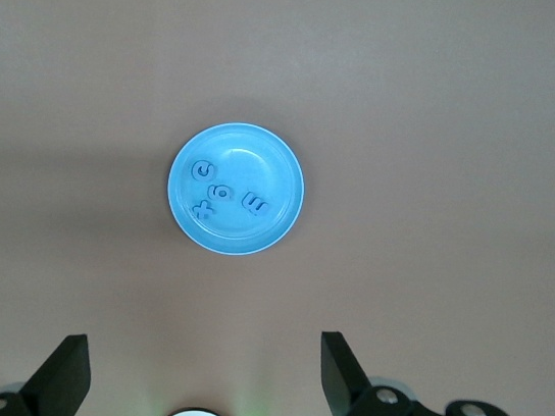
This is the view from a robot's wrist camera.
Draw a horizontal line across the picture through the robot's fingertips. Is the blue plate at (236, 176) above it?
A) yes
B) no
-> A
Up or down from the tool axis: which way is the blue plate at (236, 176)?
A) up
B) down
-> A
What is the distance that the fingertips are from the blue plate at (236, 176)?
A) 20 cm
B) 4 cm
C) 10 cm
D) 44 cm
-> D
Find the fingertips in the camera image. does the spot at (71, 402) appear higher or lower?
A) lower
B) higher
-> A
